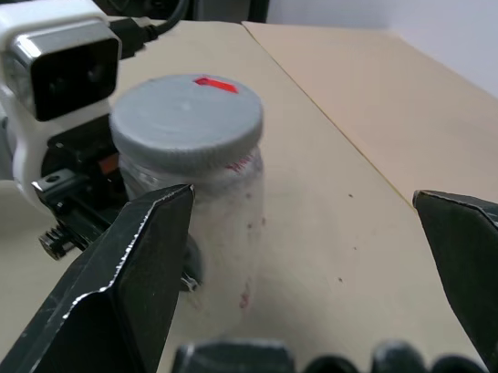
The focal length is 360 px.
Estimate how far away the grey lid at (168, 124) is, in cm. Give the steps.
Physical size ~ 5.2 cm
Opposite edges: (110, 124), (262, 124)
Apparent size = 262 - 110 = 152 px
Distance = focal length * physical size / apparent size = 360 * 5.2 / 152 = 12.3 cm
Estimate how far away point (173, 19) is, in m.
0.216
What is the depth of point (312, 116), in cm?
47.6
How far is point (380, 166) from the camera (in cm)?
41.1
